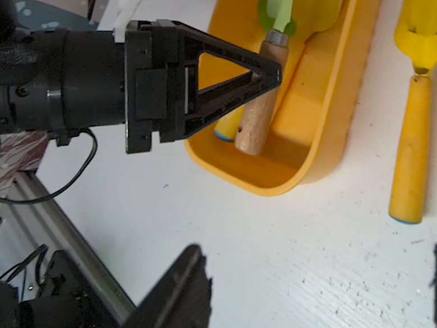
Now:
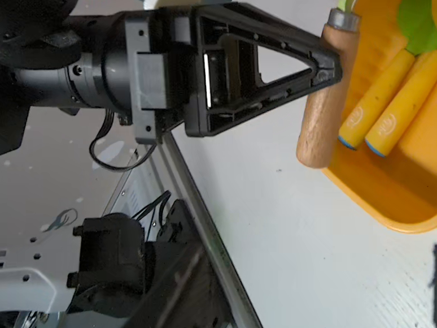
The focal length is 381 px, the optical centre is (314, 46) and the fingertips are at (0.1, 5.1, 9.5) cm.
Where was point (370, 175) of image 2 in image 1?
[246, 159]
